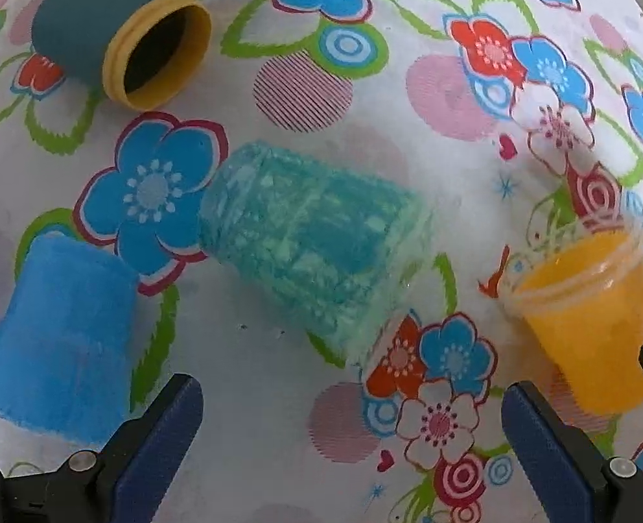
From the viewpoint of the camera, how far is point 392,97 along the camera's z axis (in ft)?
0.681

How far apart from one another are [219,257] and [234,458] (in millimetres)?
90

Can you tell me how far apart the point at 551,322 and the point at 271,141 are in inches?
6.31

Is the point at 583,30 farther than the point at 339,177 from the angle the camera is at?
Yes

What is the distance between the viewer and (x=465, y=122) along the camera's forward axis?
0.208 meters

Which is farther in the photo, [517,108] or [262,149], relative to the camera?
[517,108]

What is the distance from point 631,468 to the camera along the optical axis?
57mm

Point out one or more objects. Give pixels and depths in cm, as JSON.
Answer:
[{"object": "teal cup", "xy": [310, 244], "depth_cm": 12.2}]

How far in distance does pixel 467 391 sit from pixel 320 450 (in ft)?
0.245

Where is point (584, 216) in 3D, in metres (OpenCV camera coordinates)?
(0.159, -0.028, 0.203)

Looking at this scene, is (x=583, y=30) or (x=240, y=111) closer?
(x=240, y=111)

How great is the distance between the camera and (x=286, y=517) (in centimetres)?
15.5

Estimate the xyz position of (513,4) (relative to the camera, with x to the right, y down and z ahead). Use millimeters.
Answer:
(150, -209, 244)

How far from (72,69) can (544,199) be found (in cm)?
27.6

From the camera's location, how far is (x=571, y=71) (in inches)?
9.13

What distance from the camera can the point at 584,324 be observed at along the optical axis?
0.144 metres

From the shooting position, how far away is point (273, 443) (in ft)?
0.535

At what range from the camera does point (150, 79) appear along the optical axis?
19.6cm
